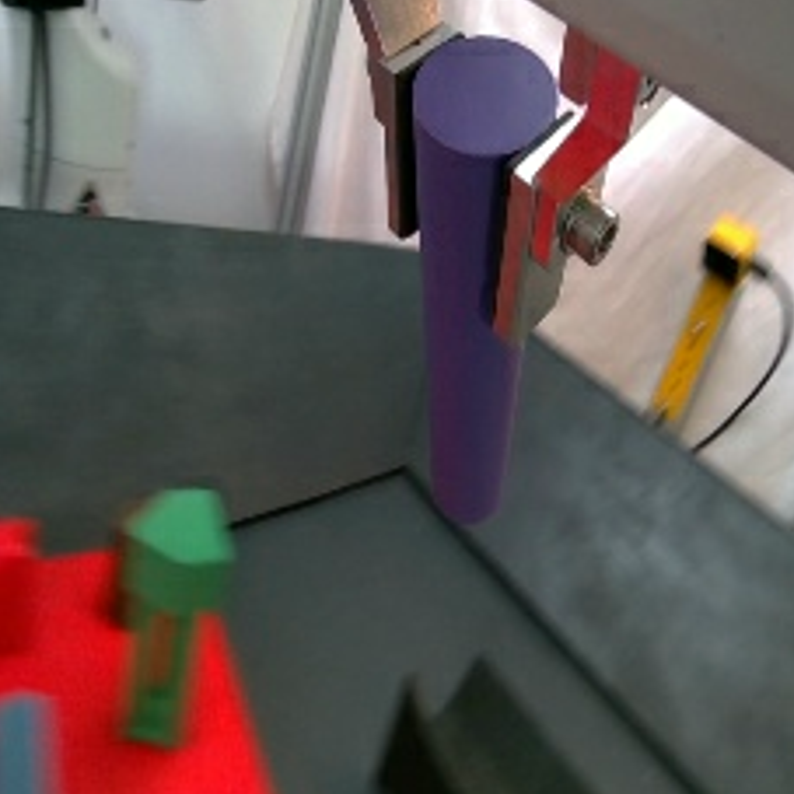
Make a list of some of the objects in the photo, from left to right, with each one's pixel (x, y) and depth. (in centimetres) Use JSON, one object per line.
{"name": "green plastic block", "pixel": [180, 543], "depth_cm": 24.7}
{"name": "yellow device", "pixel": [729, 250], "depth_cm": 56.1}

